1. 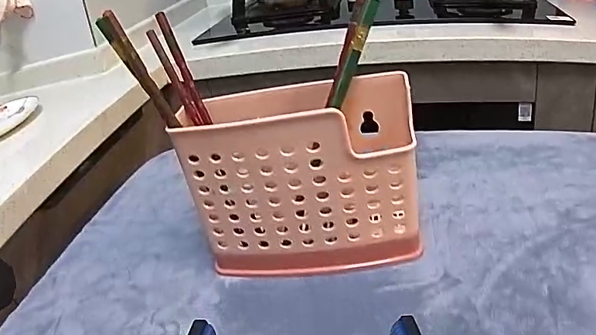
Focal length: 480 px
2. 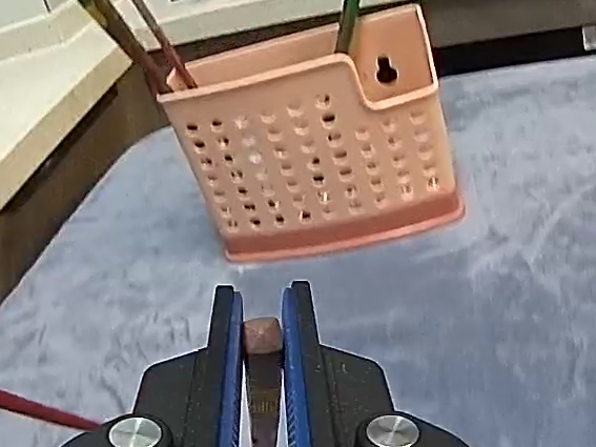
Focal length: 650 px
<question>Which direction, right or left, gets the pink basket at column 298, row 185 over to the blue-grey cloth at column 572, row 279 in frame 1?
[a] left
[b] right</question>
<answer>b</answer>
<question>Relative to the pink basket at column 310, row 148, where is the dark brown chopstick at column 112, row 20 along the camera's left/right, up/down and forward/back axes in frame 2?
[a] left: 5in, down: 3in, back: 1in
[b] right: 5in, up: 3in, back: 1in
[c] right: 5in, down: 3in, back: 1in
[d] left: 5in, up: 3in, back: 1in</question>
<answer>d</answer>
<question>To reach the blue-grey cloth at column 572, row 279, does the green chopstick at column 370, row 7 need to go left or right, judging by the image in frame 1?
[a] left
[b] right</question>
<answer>b</answer>
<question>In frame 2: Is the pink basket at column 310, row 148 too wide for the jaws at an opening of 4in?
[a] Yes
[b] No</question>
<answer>a</answer>
